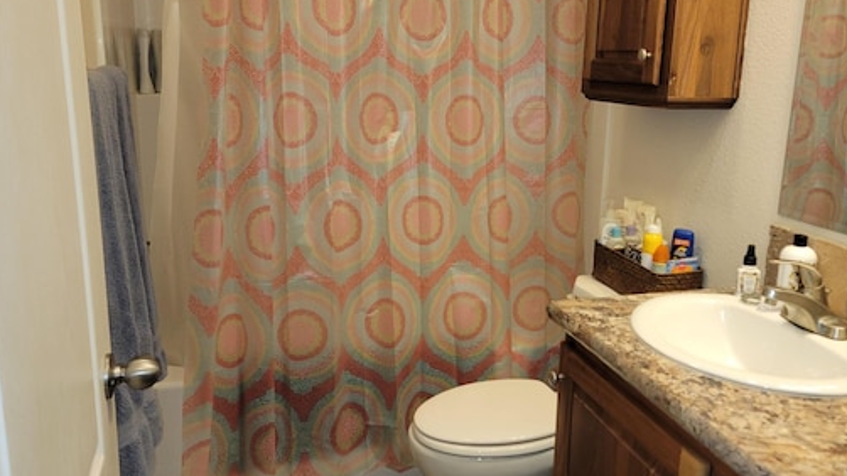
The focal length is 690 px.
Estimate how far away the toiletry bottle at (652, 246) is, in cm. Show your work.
Edges: (651, 222), (651, 270)
True size ~ 12.0 cm
Size in the image = 270 - 222 = 48 px
Depth = focal length * true size / size in the image = 690 * 12.0 / 48 = 172.5 cm
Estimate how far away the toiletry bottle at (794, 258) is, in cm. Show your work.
Edges: (797, 233), (797, 288)
True size ~ 11.0 cm
Size in the image = 288 - 233 = 55 px
Depth = focal length * true size / size in the image = 690 * 11.0 / 55 = 138.0 cm
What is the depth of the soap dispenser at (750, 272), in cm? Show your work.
Edges: (752, 243), (747, 302)
True size ~ 12.1 cm
Size in the image = sqrt((752 - 747)**2 + (302 - 243)**2) = 59 px
Depth = focal length * true size / size in the image = 690 * 12.1 / 59 = 141.5 cm
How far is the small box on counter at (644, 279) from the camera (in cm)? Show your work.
Edges: (593, 259), (702, 287)
True size ~ 28.6 cm
Size in the image = sqrt((702 - 593)**2 + (287 - 259)**2) = 113 px
Depth = focal length * true size / size in the image = 690 * 28.6 / 113 = 174.6 cm
